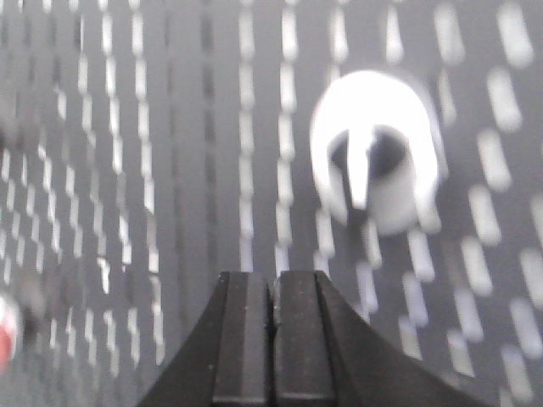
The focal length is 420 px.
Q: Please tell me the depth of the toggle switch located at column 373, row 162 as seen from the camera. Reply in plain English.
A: The range from the camera to the toggle switch located at column 373, row 162 is 13.7 centimetres.
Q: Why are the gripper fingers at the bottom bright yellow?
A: They aren't yellow; they're black.
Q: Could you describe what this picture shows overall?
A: A blurry view of a dark grey surface covered in rows of short pale dashes. A rounded white fitting with a small lever-like piece stands out on it, and black gripper fingers reach in from the bottom. Part of something red and white shows at the left edge.
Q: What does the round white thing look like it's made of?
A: It looks like white plastic, though the blur makes it hard to be certain.
